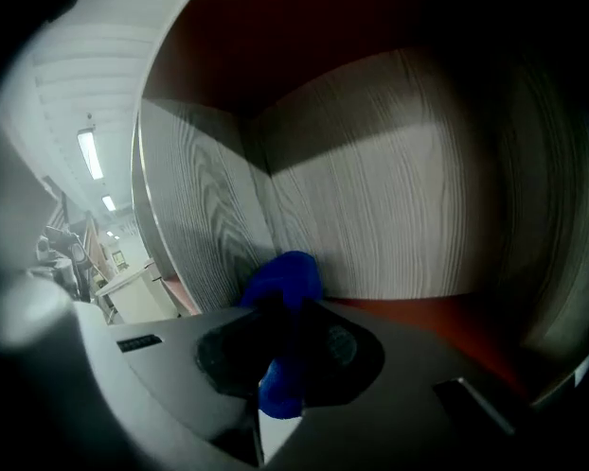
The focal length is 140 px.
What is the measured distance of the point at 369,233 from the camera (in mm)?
139

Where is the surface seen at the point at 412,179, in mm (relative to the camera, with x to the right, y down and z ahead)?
(105, -50, 100)

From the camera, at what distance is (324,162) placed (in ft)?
0.449

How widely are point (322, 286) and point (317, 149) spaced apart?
17.3cm

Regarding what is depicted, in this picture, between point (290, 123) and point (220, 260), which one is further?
point (290, 123)

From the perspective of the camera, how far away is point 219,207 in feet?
0.383

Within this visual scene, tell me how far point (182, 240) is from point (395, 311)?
22.0cm

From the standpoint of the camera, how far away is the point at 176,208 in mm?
87

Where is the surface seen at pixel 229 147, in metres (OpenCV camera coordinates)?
(-0.069, -0.093, 0.129)

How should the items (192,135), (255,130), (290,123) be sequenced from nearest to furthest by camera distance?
(192,135)
(290,123)
(255,130)

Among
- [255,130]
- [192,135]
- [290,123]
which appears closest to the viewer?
[192,135]

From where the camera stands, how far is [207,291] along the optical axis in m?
0.097

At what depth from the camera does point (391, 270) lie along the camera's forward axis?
5.42 inches

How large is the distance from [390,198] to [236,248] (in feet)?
0.498

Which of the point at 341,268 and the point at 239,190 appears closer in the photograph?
the point at 239,190

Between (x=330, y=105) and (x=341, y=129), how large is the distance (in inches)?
1.15

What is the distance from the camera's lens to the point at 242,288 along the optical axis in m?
0.124

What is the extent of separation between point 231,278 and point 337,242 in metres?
0.118

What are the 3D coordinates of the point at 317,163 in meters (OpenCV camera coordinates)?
(0.025, -0.077, 0.141)

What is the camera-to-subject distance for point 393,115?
86 mm

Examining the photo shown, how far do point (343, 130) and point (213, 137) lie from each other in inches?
5.00

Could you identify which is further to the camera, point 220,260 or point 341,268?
point 341,268

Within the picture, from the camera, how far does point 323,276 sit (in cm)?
18.8
